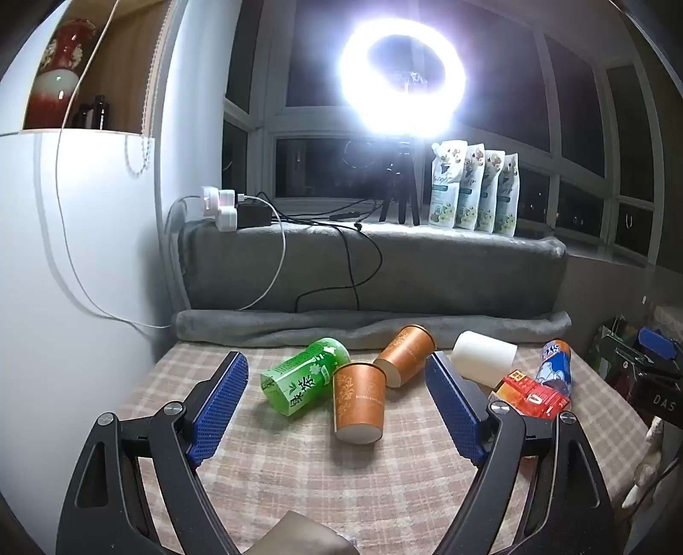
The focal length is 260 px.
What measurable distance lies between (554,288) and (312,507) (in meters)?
0.640

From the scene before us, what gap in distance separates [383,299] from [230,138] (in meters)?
0.936

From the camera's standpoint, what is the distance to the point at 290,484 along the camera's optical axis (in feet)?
0.688

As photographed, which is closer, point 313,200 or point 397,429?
point 397,429

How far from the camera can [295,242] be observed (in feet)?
1.444

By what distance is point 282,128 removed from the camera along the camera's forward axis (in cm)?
102.7

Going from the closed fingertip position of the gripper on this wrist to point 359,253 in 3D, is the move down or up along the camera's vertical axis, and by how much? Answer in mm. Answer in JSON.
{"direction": "up", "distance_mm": 87}

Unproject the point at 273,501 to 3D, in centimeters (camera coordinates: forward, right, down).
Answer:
(18.7, -6.3, 21.4)

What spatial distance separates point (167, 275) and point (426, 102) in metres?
0.654

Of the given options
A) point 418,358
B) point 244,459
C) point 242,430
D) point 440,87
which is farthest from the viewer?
point 440,87

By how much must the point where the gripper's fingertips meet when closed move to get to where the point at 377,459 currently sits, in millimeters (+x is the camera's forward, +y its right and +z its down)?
(116, 46, 162)

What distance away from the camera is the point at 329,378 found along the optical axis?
0.326 meters

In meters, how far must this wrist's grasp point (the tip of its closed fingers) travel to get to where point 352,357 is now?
0.313

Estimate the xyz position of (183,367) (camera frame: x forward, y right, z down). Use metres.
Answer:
(0.368, -0.255, 0.138)

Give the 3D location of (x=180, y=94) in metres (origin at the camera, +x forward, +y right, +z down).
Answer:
(0.388, -0.344, -0.417)

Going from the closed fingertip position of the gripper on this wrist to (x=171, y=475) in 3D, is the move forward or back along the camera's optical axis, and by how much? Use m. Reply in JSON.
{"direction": "back", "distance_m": 0.087}

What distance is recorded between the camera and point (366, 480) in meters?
0.218

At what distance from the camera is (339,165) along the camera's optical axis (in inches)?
44.91

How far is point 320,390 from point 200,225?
1.188 feet

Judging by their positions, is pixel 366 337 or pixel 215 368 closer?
pixel 215 368

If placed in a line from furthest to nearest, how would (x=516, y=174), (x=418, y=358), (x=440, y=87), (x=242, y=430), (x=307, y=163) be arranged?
(x=307, y=163) > (x=516, y=174) > (x=440, y=87) > (x=418, y=358) > (x=242, y=430)

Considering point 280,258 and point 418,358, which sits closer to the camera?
point 418,358

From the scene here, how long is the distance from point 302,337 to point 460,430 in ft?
1.281

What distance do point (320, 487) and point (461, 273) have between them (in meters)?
0.419

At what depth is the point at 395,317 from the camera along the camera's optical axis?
1.536 ft

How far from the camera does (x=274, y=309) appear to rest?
0.484 m

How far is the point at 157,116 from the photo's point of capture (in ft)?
1.125
